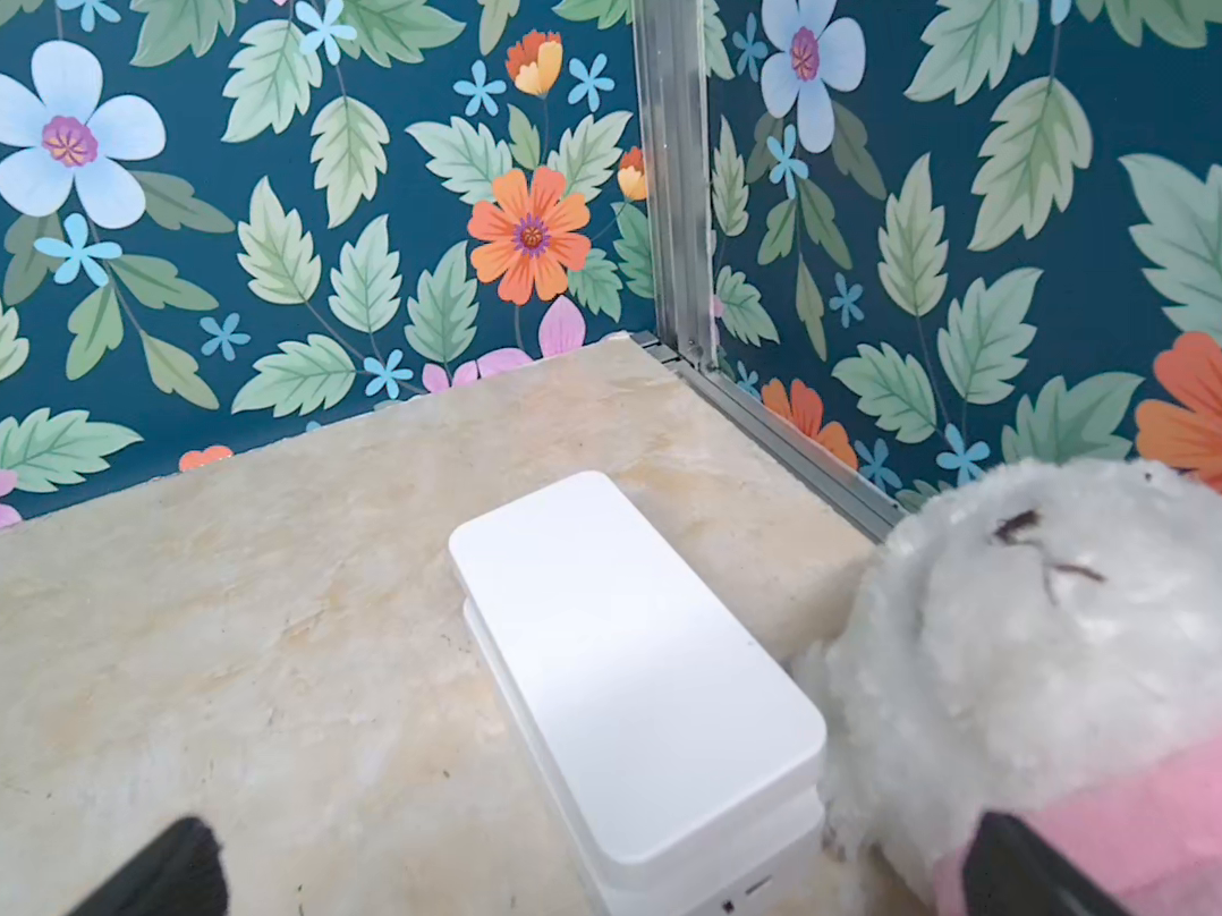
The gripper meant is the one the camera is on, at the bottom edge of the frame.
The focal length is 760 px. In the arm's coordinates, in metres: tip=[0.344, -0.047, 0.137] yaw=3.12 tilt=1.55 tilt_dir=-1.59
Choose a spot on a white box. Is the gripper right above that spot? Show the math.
White box: at (626, 658)
Spot straight below the gripper: below the picture
Offset right in the picture ≈ 0.004 m
Offset up in the picture ≈ 0.113 m
Picture right, in the arm's axes = (cos(yaw), sin(yaw)) = (cos(3.12), sin(3.12)) = (-1.000, 0.022)
Picture up, in the arm's axes = (-sin(yaw), cos(yaw)) = (-0.022, -1.000)
Move = offset right · picture right + offset up · picture up = 0.004 · (-1.000, 0.022) + 0.113 · (-0.022, -1.000) = (-0.006, -0.113) m
New position = tip + move = (0.344, -0.047) + (-0.006, -0.113) = (0.338, -0.160) m
Length of the move = √((-0.006)² + (-0.113)²) = 0.113 m
Lined up (within 0.02 m)? 0.113 ≥ 0.02, so no
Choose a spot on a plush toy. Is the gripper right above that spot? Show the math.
Plush toy: at (1102, 658)
Spot straight below the gripper: below the picture
Offset right in the picture ≈ 0.099 m
Offset up in the picture ≈ 0.053 m
Picture right, in the arm's axes = (cos(yaw), sin(yaw)) = (cos(3.12), sin(3.12)) = (-1.000, 0.022)
Picture up, in the arm's axes = (-sin(yaw), cos(yaw)) = (-0.022, -1.000)
Move = offset right · picture right + offset up · picture up = 0.099 · (-1.000, 0.022) + 0.053 · (-0.022, -1.000) = (-0.100, -0.051) m
New position = tip + move = (0.344, -0.047) + (-0.100, -0.051) = (0.244, -0.098) m
Length of the move = √((-0.100)² + (-0.051)²) = 0.112 m
Lined up (within 0.02 m)? 0.112 ≥ 0.02, so no
